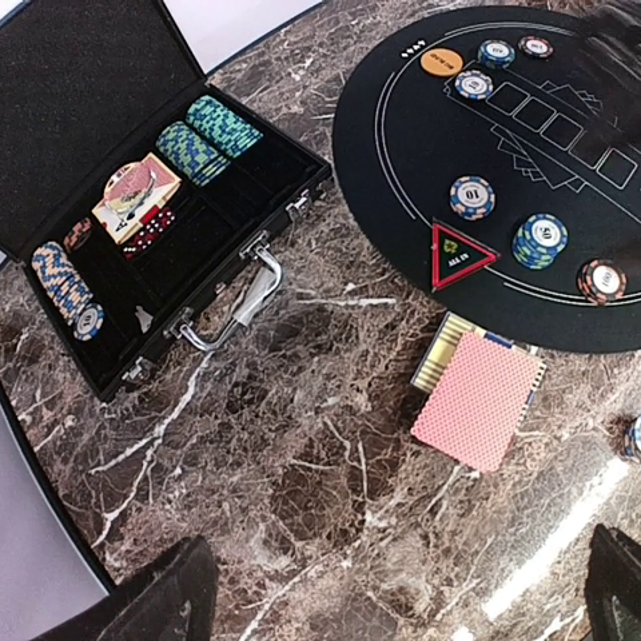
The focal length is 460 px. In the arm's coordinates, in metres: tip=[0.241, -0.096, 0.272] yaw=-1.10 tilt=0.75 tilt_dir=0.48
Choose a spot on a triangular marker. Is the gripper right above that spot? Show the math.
Triangular marker: pixel (460, 257)
Going straight down, the gripper lands at: (404, 500)
Offset right in the image: about 0.053 m
Offset up in the image: about 0.201 m
Image right, in the arm's axes = (cos(yaw), sin(yaw)) = (cos(-1.10), sin(-1.10)) = (0.454, -0.891)
Image up, in the arm's axes = (-sin(yaw), cos(yaw)) = (0.891, 0.454)
Move = offset right * image right + offset up * image up = 0.053 * (0.454, -0.891) + 0.201 * (0.891, 0.454) = (0.203, 0.044) m
Target = tip + move = (0.241, -0.096) + (0.203, 0.044) = (0.444, -0.052) m
Length of the move = sqrt(0.203^2 + 0.044^2) = 0.208 m
Lined up (within 0.02 m)? 0.208 >= 0.02, so no
